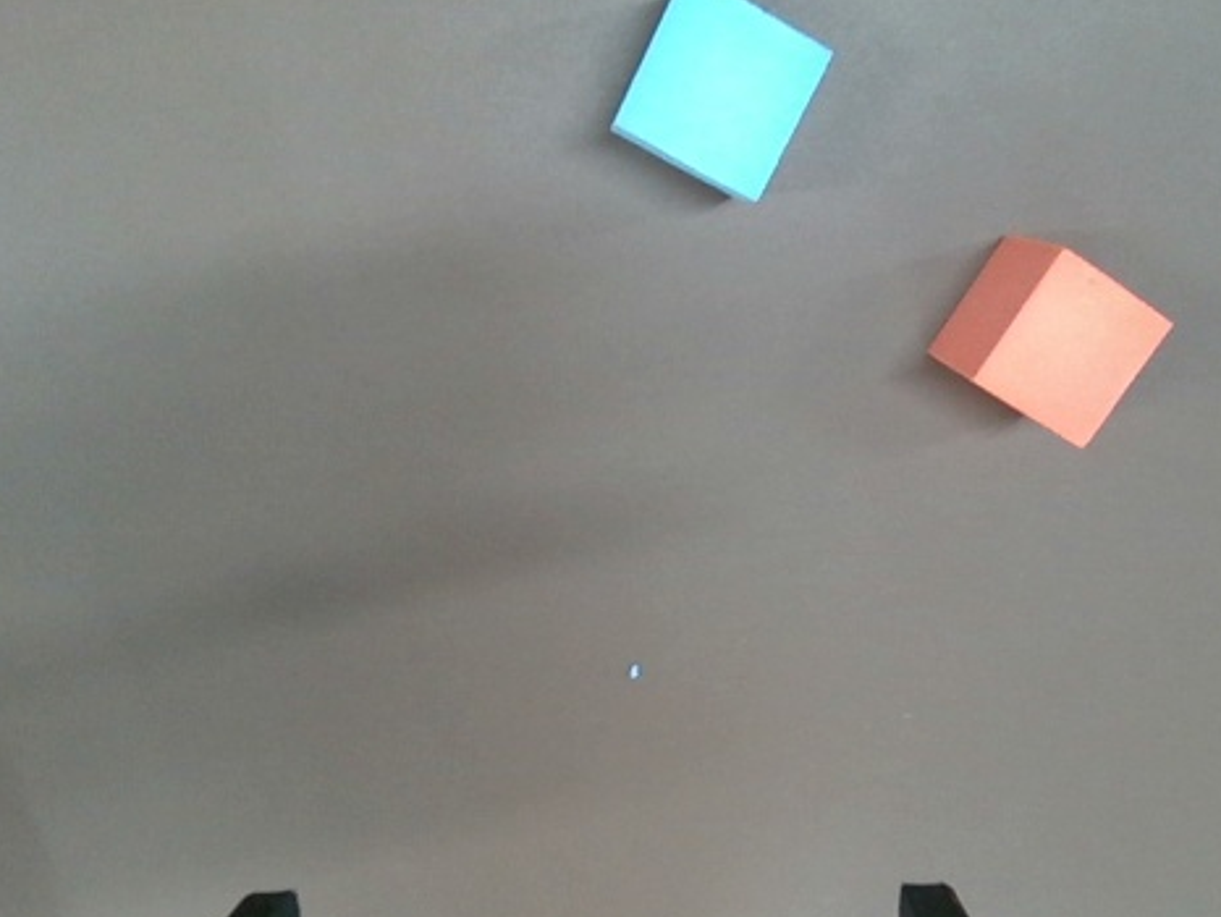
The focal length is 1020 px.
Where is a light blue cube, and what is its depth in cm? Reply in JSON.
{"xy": [724, 85], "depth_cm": 36.3}
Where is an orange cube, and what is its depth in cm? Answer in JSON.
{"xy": [1044, 334], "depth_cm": 40.5}
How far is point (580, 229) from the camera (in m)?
0.433
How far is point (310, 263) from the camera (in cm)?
42.8
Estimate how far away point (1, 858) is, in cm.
51.6
